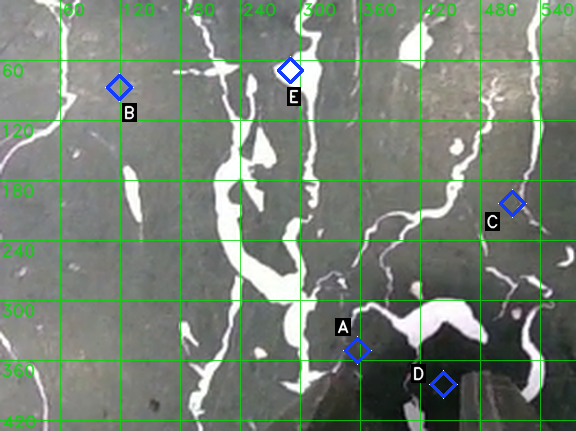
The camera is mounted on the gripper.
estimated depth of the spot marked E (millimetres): 154
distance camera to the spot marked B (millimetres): 166
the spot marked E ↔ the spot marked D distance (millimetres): 62
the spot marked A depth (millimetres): 154
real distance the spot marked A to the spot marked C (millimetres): 39
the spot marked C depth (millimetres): 143
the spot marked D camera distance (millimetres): 149
